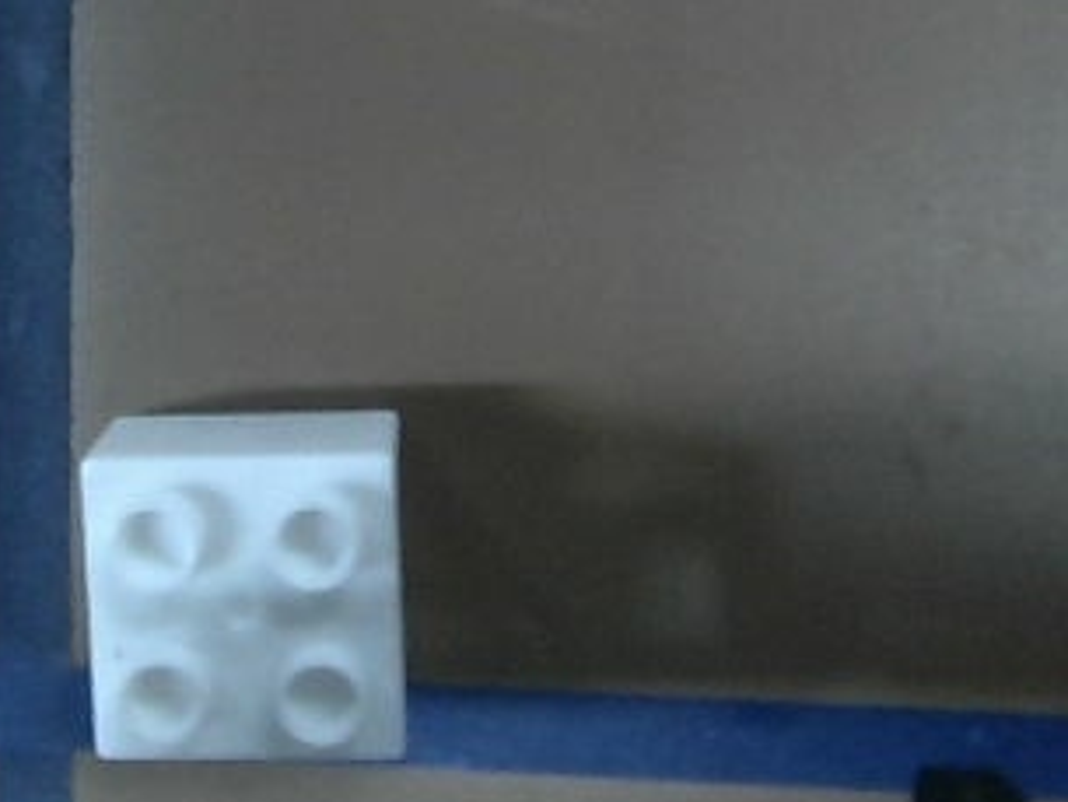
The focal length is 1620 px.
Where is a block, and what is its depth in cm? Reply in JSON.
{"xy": [243, 558], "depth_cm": 16.4}
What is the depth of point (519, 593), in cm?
18.4
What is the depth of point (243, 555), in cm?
16.4
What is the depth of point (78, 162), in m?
0.18
